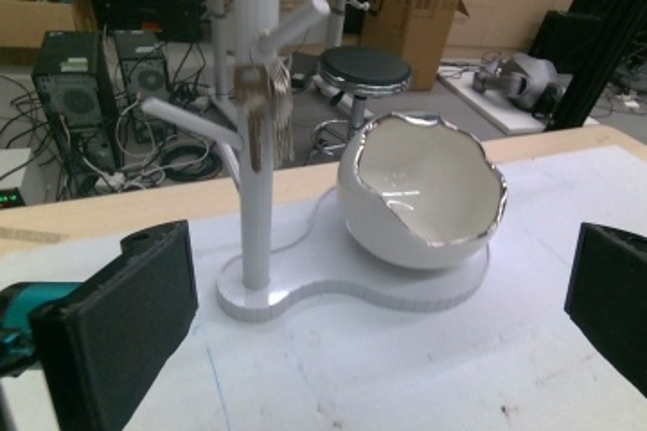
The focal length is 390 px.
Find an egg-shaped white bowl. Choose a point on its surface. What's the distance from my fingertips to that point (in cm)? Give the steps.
Where the fingertips would meet: at (374, 241), depth ≈ 11.4 cm
Egg-shaped white bowl: at (421, 191), depth ≈ 36.3 cm
Ahead = object depth - fingertip depth = 36.3 - 11.4 = 24.9 cm
Right of the fingertips ≈ 6.5 cm
Down from the fingertips ≈ -3.0 cm
Distance = √(ahead² + right² + down²) = √(24.9² + 6.5² + (-3.0)²) = 25.9 cm
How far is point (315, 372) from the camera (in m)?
0.264
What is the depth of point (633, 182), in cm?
53.1
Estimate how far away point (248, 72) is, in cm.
18.1
